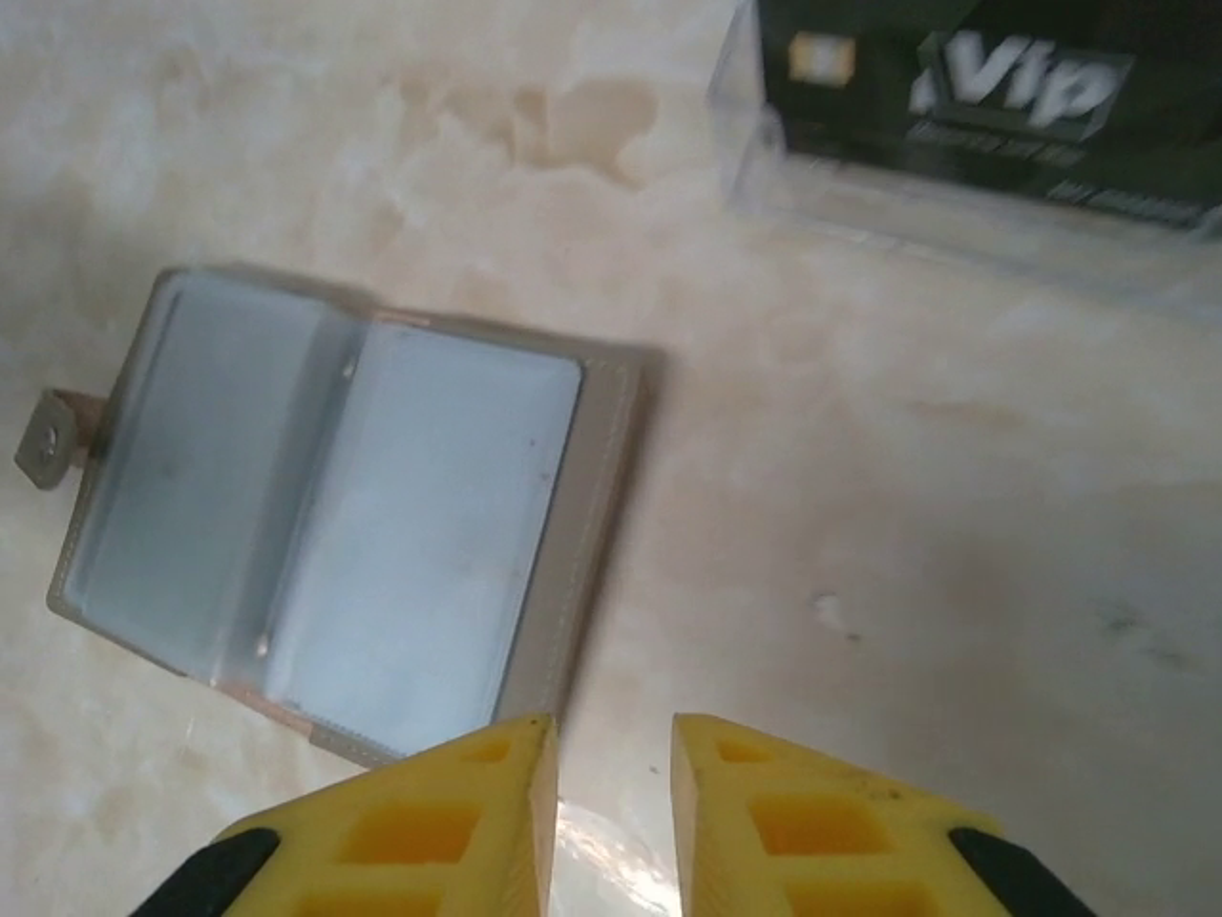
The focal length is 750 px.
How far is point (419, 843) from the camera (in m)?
0.07
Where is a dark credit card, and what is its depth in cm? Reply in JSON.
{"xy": [993, 86], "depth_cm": 12.2}
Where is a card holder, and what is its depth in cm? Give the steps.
Pixel: (346, 526)
Opposite edges: (266, 713), (355, 292)
Size in the image = sqrt((355 - 266)**2 + (713 - 292)**2) = 430 px
Actual size ~ 10.9 cm
Depth = focal length * actual size / size in the image = 750 * 10.9 / 430 = 19.0 cm
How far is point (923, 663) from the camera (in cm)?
14.0
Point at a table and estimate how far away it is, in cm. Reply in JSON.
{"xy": [917, 575], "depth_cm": 14.3}
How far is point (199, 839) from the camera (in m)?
0.19
